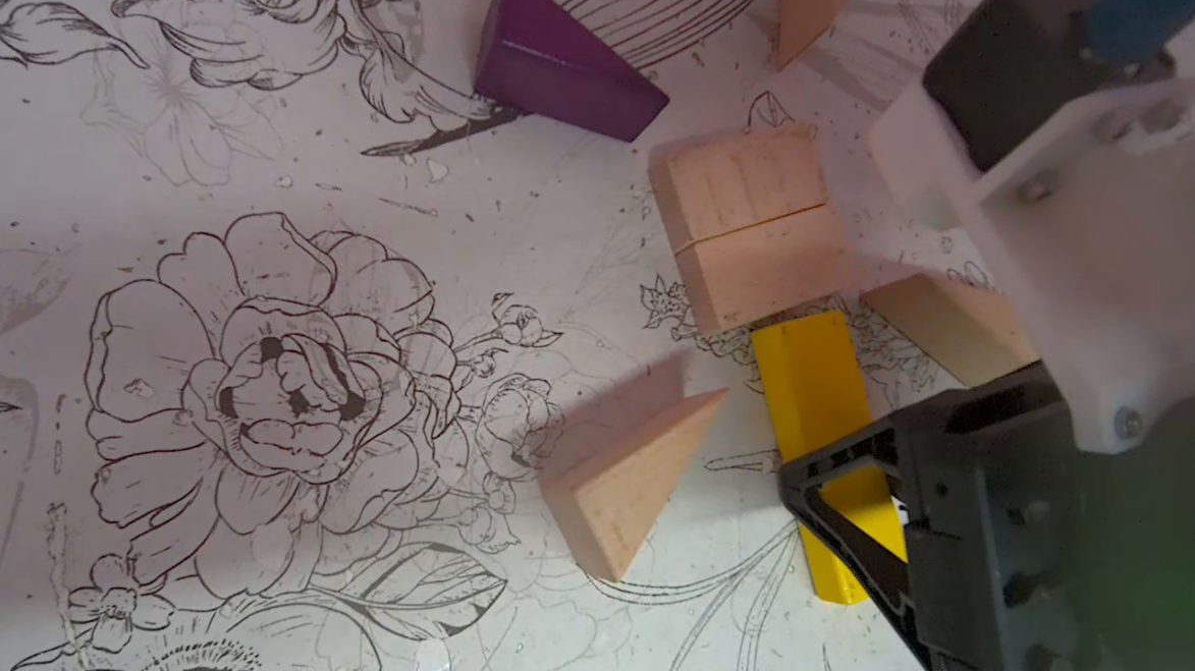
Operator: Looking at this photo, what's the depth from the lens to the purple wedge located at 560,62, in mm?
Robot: Around 208mm.
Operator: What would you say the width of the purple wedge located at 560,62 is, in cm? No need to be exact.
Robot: Around 3cm, I'd say.
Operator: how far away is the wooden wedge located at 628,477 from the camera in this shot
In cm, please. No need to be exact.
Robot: The depth is 20cm.
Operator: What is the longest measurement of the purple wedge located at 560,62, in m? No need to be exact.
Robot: around 0.06m
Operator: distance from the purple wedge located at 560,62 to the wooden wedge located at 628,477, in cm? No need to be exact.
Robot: I'd say 12cm.
